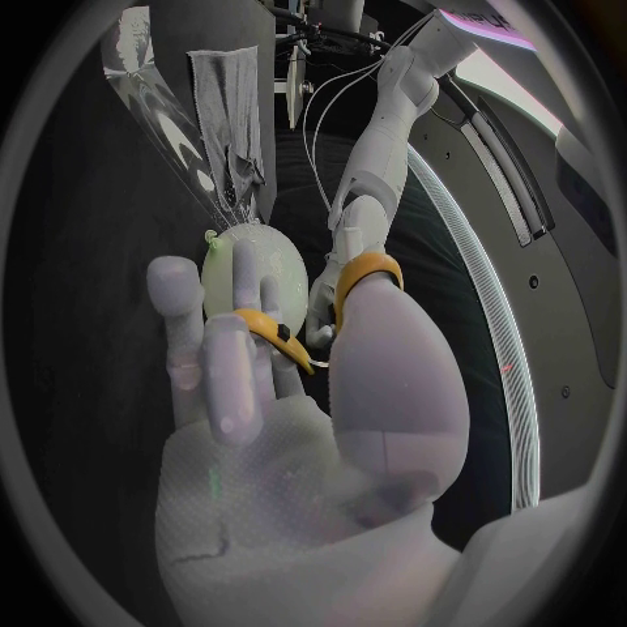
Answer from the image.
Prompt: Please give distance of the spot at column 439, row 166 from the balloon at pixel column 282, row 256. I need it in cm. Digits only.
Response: 237.8

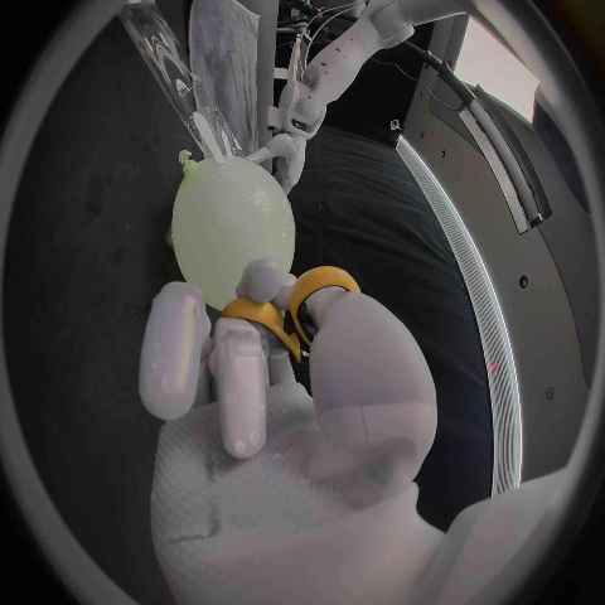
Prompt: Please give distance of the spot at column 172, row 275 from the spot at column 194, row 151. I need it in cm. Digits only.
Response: 15.3

